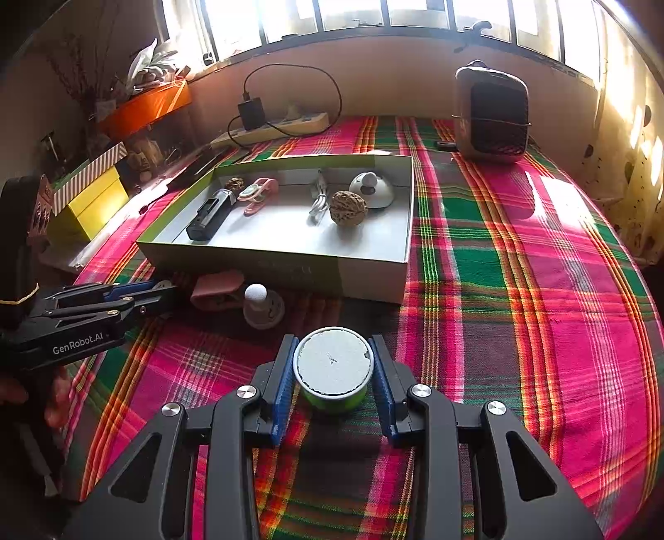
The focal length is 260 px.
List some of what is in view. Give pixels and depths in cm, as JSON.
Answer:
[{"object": "white lid", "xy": [333, 372], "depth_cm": 10.0}, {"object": "small heater", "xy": [491, 120], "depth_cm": 22.7}, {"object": "white dome", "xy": [372, 188], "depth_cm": 21.3}]

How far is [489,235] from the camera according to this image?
0.595ft

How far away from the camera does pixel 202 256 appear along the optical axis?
17.4cm

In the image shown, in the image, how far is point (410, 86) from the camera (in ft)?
1.34

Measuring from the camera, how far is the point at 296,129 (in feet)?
1.38

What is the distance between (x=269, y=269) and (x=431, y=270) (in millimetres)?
109

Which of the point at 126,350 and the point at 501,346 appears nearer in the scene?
the point at 501,346

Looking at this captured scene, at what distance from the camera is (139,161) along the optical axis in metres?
0.46

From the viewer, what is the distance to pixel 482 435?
59 millimetres

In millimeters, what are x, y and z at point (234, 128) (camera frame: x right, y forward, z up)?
(-253, 557, 396)

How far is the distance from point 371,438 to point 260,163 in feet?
0.92

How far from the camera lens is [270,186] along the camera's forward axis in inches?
10.06

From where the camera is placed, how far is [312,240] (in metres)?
0.20

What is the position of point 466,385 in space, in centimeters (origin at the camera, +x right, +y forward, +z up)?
(7.2, 11.2, -5.6)

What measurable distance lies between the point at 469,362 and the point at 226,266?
17.0 cm

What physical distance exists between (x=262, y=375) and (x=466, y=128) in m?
0.34

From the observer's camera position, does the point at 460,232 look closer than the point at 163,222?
Yes

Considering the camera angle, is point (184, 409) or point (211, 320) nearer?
point (184, 409)
